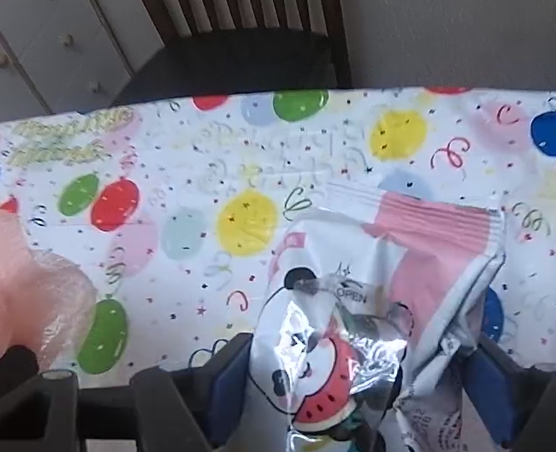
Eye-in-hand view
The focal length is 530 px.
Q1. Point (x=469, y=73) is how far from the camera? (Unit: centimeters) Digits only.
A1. 113.9

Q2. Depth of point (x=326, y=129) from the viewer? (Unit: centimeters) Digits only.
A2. 37.8

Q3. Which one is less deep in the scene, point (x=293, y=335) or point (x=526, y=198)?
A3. point (x=293, y=335)

